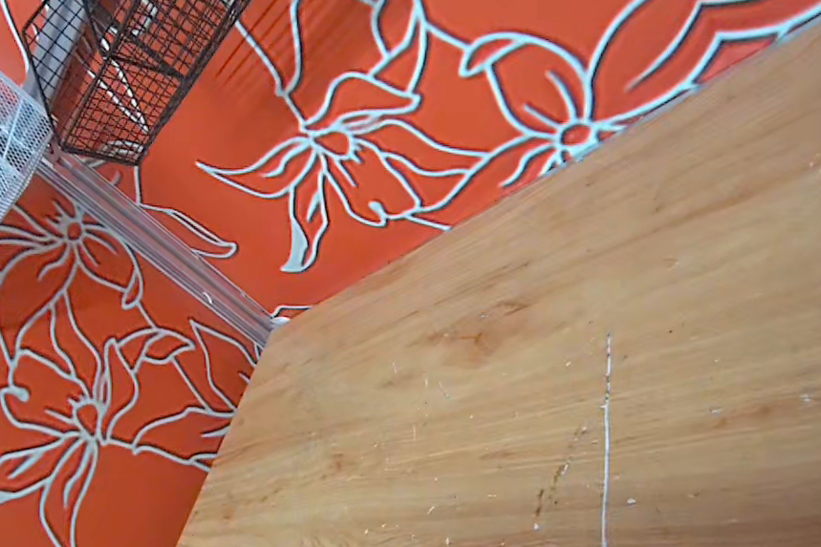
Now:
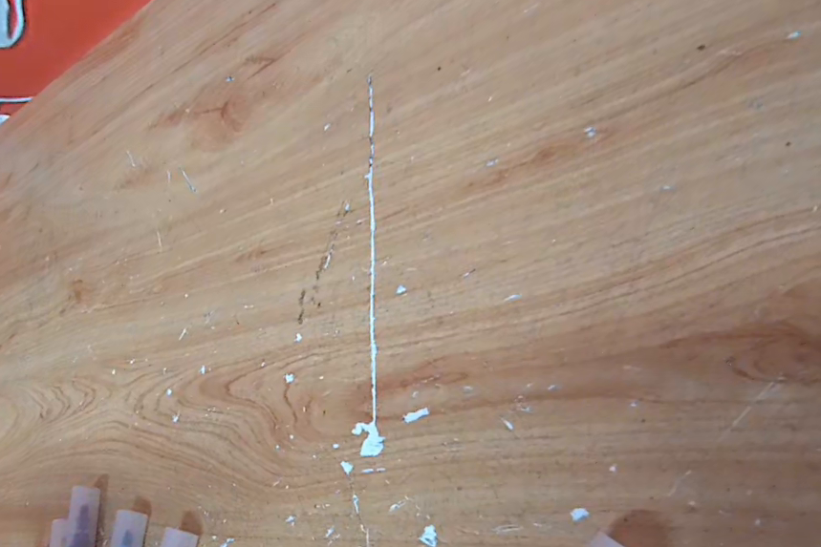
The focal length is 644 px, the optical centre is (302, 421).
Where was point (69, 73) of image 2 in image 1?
[344, 294]
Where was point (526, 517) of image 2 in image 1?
out of view
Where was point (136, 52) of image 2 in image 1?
[403, 285]
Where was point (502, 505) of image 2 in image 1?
out of view
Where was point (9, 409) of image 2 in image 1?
out of view
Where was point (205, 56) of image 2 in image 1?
[464, 296]
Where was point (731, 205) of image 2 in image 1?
out of view
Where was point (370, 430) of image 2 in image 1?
out of view
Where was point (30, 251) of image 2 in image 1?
[299, 425]
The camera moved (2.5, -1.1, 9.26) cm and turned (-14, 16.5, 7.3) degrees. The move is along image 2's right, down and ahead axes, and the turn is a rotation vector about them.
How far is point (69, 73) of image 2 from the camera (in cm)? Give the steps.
Same point in image 1: (344, 294)
Lens distortion: small, but non-square pixels can throw off triangulation
Depth by eye ~ 59.8 cm
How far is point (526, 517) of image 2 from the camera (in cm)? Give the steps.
Same point in image 1: out of view, so can't triangulate
Depth by eye ~ 20.2 cm
